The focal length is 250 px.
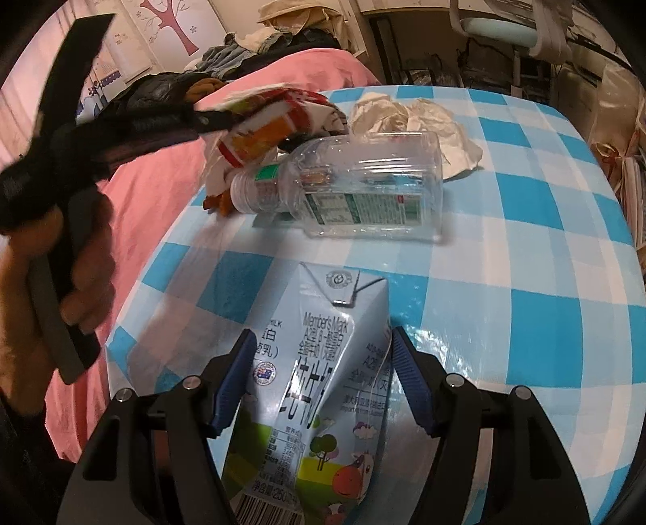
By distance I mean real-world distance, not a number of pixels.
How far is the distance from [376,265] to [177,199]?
0.968ft

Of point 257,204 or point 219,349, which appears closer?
point 219,349

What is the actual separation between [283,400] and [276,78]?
59.5 centimetres

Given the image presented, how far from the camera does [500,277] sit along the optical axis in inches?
4.66

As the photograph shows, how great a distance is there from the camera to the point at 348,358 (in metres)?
0.09

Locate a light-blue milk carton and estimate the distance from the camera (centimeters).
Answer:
[323, 364], 8.9 centimeters

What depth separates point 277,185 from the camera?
156mm

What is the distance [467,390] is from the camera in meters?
0.07

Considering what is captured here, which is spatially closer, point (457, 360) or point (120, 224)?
point (457, 360)

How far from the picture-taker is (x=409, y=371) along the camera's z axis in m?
0.09

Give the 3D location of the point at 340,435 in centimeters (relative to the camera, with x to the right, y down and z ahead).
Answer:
(0.7, 6.2, 7.9)

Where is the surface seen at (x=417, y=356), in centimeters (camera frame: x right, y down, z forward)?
(3.7, 3.3, 8.8)

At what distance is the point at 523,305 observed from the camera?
0.10 m

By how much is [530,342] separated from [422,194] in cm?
10.2

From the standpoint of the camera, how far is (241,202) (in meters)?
0.18

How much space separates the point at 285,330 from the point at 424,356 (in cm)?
5.8

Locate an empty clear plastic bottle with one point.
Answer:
[355, 190]

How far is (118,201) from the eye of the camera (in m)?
0.29

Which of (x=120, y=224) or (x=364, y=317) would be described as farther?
(x=120, y=224)

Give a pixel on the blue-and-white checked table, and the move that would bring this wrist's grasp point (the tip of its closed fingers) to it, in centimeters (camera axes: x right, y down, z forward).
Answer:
[525, 283], offset (11.8, -2.9, -1.9)
